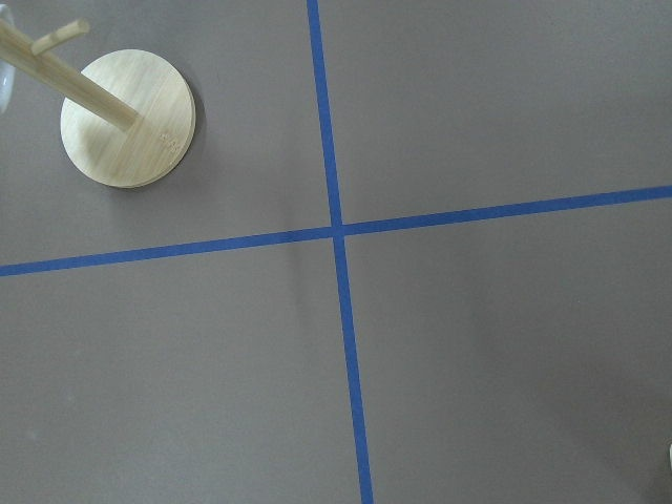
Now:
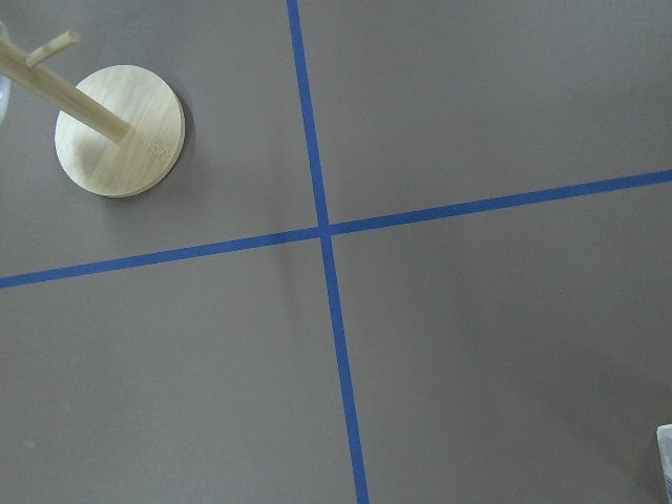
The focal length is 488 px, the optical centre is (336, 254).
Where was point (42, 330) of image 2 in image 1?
[46, 321]
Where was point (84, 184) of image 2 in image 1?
[90, 173]
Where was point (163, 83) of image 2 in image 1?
[173, 70]
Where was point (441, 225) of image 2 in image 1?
[458, 229]
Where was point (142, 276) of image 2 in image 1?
[148, 270]
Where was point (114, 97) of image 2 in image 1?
[123, 83]
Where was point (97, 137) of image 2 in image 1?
[104, 124]
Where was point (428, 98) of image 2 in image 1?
[450, 96]
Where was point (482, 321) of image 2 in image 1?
[495, 330]
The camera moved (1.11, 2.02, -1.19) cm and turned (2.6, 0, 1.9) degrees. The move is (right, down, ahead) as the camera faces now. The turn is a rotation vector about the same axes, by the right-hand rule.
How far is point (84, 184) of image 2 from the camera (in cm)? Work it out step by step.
Match in image 1: (90, 173)
Lens distortion: small
With the camera's turn undone = (90, 173) rotated by (-2.6, 0, -1.9) degrees = (89, 204)
Parallax in y = 204 - 184 = 20 px
Pixels from centre = 204 - 254 = -50 px
Depth = (focal length * move down - pixels from centre * move ahead) / parallax = (488 * 2.02 - (-50) * (-1.19)) / 20 = (985.76 - 59.5) / 20 = 926.26 / 20 = 46.3 cm
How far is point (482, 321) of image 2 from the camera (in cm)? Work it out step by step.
Match in image 1: (495, 330)
Lens distortion: small
With the camera's turn undone = (495, 330) rotated by (-2.6, 0, -1.9) degrees = (499, 347)
Parallax in y = 347 - 321 = 26 px
Pixels from centre = 347 - 254 = 93 px
Depth = (focal length * move down - pixels from centre * move ahead) / parallax = (488 * 2.02 - 93 * (-1.19)) / 26 = (985.76 - (-110.67)) / 26 = 1096.43 / 26 = 42.2 cm
